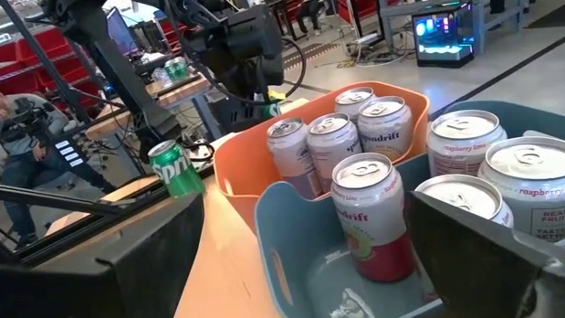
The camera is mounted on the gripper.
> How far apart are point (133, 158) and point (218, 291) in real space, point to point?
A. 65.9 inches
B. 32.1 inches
A. 65.9 inches
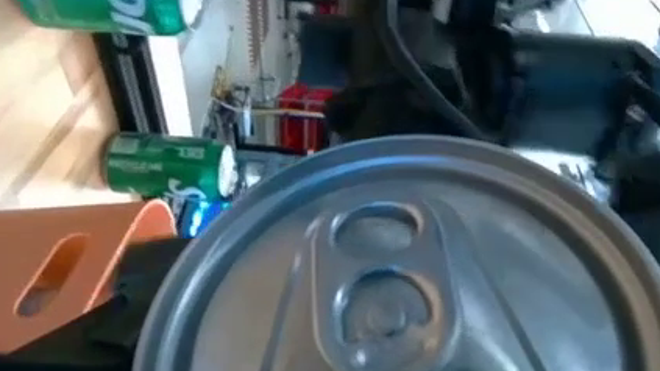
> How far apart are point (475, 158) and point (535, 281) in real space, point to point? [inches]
0.8 inches
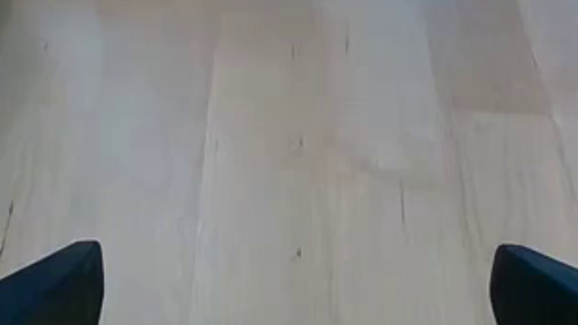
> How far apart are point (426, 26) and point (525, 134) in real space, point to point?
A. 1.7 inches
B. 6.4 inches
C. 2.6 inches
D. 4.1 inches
C. 2.6 inches
